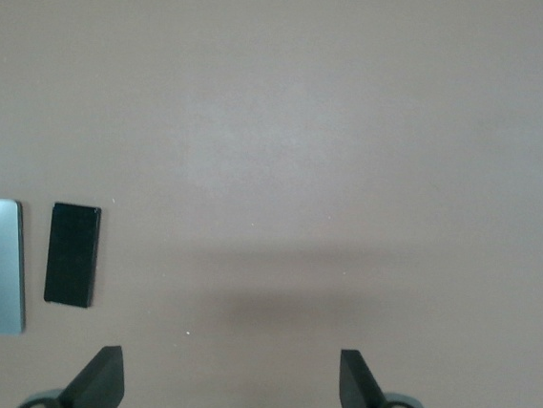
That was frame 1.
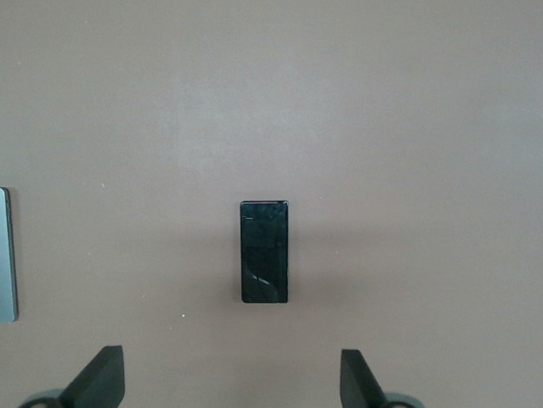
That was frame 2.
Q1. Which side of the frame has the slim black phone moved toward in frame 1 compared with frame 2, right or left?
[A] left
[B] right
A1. [A] left

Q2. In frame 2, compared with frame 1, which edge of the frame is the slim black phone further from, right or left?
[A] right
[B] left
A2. [B] left

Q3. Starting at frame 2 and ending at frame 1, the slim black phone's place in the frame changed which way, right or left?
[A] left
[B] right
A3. [A] left

